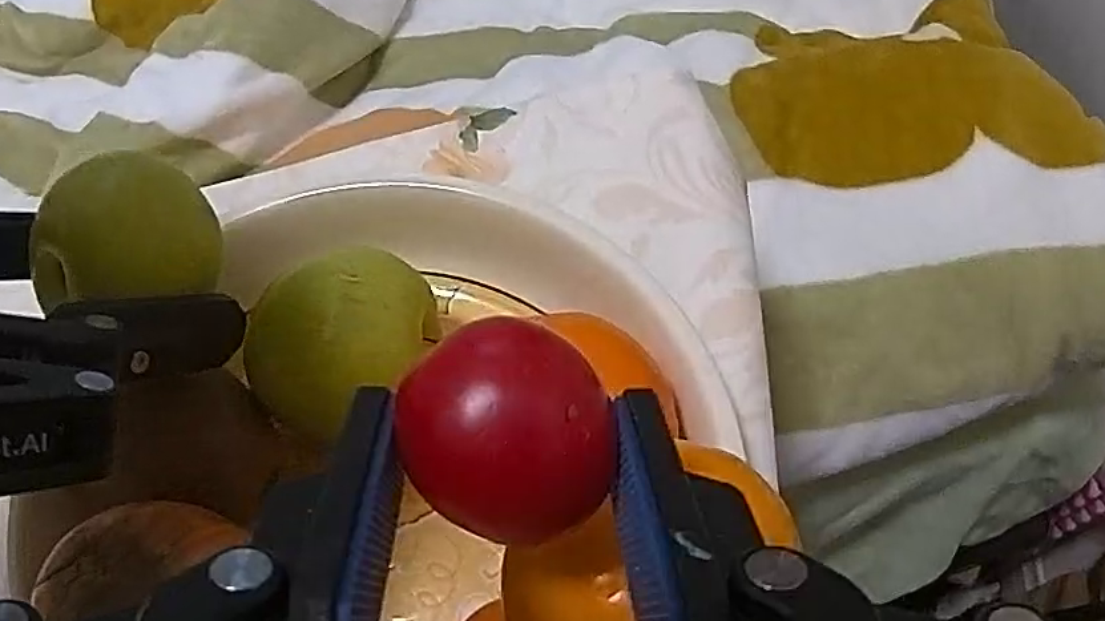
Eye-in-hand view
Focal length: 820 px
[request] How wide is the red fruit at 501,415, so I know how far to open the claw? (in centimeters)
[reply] 2.8 centimeters.
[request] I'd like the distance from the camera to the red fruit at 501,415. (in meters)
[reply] 0.102 meters.
